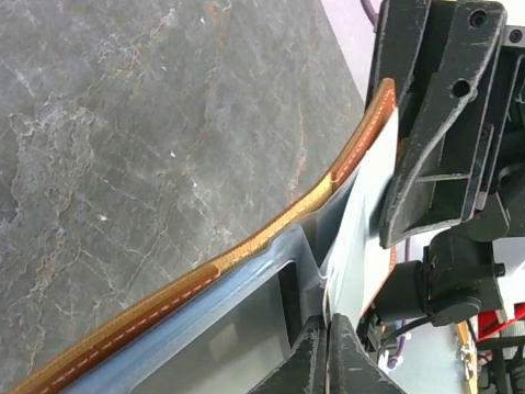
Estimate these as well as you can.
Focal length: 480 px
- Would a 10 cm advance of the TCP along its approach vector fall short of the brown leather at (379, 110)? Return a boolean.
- False
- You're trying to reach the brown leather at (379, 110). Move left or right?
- Right.
